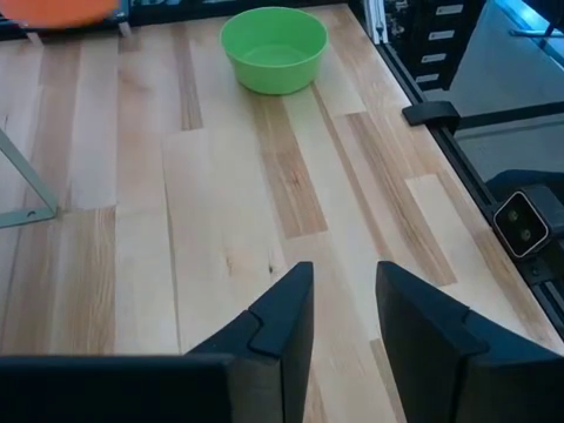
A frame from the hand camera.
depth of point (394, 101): 16.7 in
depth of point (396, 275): 3.7 in
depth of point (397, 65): 18.3 in
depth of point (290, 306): 3.0 in
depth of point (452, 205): 13.4 in
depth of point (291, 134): 15.7 in
